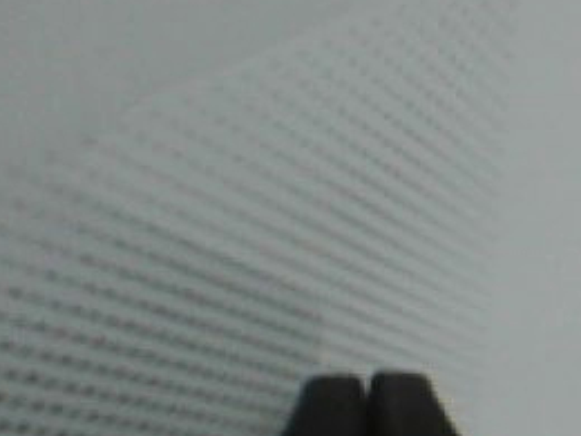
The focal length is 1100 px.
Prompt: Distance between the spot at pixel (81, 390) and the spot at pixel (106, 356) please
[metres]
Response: Close to 0.004 m.

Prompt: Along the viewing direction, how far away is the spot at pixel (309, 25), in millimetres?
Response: Looks like 109 mm.

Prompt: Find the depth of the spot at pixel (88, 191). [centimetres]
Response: About 9.7 cm from the camera.

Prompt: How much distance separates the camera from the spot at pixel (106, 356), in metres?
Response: Maybe 0.105 m.

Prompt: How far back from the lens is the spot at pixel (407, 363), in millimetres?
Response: 144 mm or so.

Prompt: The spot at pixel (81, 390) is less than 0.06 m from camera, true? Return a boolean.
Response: false

